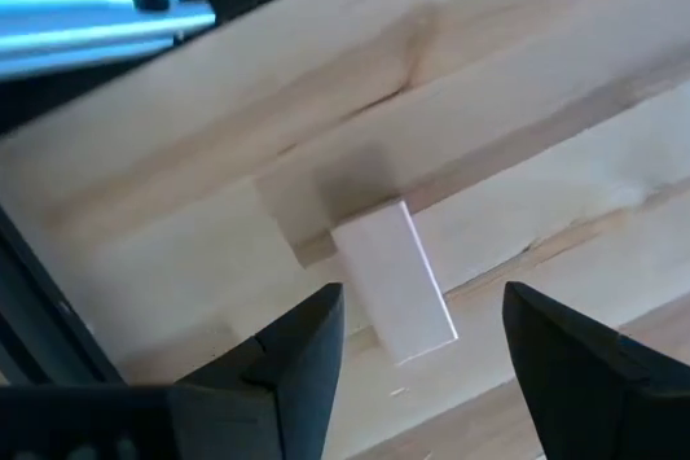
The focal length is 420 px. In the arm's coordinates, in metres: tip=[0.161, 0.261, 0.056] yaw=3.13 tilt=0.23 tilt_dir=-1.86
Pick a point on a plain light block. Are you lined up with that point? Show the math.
Plain light block: at (394, 294)
Where the gripper would land: (408, 256)
Offset right in the image ~ -0.006 m
Offset up in the image ~ -0.015 m
Image right, in the arm's axes = (cos(yaw), sin(yaw)) = (cos(3.13), sin(3.13)) = (-1.000, 0.012)
Image up, in the arm's axes = (-sin(yaw), cos(yaw)) = (-0.012, -1.000)
Move = offset right * image right + offset up * image up = -0.006 * (-1.000, 0.012) + (-0.015) * (-0.012, -1.000) = (0.006, 0.015) m
Target = tip + move = (0.161, 0.261) + (0.006, 0.015) = (0.167, 0.276) m
Length of the move = sqrt(0.006**2 + 0.015**2) = 0.016 m
Lined up (within 0.02 m)? 0.016 < 0.02, so yes
